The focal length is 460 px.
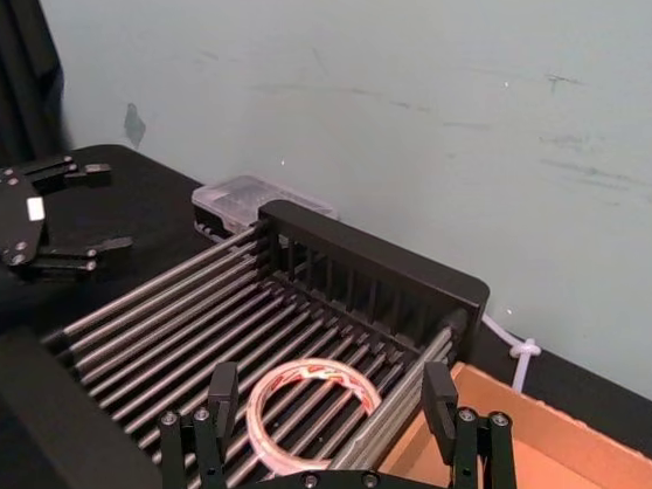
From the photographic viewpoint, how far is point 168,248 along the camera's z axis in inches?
20.66

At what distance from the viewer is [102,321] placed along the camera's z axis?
0.33m

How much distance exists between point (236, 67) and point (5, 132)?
1.982ft

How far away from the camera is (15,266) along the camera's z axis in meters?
0.28

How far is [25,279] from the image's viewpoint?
0.979 feet

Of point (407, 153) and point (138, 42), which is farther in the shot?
point (138, 42)

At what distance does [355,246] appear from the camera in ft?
1.24

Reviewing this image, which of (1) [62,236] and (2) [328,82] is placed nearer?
(2) [328,82]

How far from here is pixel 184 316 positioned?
1.255ft

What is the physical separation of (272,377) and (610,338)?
10.68 inches

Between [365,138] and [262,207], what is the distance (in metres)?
0.12

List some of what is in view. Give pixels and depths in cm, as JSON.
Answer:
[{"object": "white tape", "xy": [312, 365], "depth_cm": 34.8}]

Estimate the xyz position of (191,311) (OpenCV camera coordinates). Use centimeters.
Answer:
(-11.5, 5.7, 38.8)

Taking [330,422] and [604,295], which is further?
[604,295]

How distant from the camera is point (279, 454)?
0.28 metres

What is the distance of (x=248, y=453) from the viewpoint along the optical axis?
1.011ft

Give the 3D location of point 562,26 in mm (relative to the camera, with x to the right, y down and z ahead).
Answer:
(161, -148, 311)

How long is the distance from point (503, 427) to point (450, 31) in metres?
0.31
